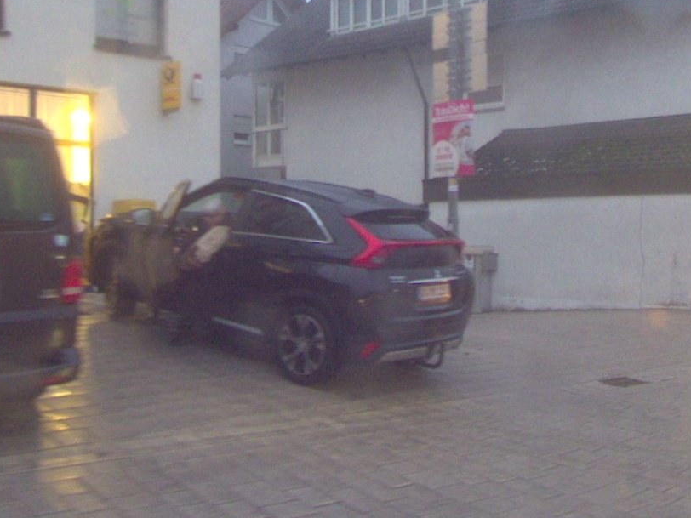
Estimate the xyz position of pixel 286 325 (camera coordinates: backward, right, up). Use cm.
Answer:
(-739, -53, -55)

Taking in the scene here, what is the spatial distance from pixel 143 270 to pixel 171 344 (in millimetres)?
1060

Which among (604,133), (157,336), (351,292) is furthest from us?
(604,133)

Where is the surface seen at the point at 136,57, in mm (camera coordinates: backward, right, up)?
(-12138, -3067, 2845)

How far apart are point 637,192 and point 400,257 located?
34.4 feet

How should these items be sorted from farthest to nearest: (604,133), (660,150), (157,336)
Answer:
(604,133)
(660,150)
(157,336)

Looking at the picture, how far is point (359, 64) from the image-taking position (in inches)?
985

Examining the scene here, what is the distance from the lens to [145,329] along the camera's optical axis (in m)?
8.48

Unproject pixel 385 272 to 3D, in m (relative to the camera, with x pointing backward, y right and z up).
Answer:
(-7.01, 0.32, -0.11)

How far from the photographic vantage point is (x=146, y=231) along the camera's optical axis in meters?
8.35

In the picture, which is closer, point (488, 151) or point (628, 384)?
point (628, 384)

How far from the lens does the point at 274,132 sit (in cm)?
2793

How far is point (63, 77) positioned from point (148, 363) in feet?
18.5

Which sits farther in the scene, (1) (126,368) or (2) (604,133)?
(2) (604,133)

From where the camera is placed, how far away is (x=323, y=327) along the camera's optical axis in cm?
712

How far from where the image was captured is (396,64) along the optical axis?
24.1m

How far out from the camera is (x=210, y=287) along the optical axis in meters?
8.21

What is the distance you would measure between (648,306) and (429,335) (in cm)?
1030

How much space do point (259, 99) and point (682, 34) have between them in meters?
13.9

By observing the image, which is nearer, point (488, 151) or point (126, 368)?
point (126, 368)

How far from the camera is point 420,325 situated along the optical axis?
726cm

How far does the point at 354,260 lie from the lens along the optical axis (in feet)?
23.1

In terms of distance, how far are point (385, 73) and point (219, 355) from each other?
17734 mm
